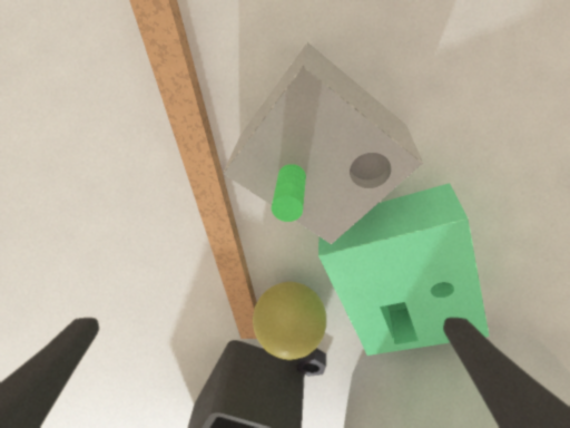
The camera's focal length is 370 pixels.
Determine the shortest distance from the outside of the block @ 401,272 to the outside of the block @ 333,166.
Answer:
1.3 cm
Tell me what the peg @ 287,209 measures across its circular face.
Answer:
1.4 cm
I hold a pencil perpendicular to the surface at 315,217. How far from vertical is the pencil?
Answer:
0°
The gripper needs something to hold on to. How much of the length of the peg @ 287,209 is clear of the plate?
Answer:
2.9 cm
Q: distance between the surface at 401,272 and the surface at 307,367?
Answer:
17.3 cm
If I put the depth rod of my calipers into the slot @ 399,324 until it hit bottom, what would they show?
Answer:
3.1 cm
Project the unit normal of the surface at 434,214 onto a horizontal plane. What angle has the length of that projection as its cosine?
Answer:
0°
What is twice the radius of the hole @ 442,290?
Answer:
1.5 cm
